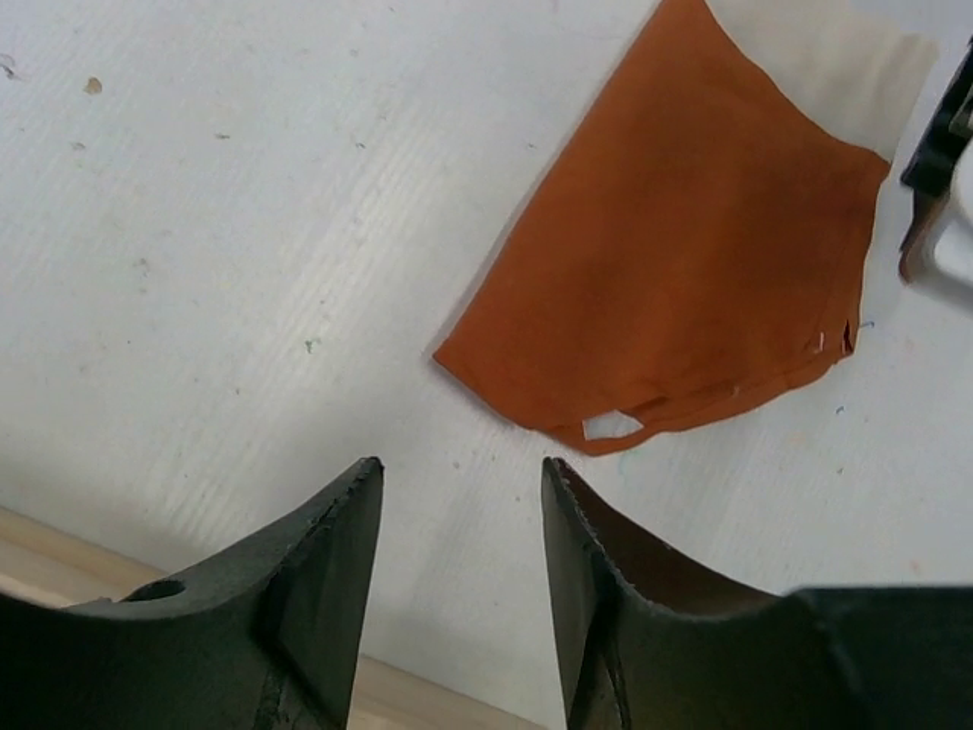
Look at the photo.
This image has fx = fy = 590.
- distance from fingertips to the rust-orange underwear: 17 cm
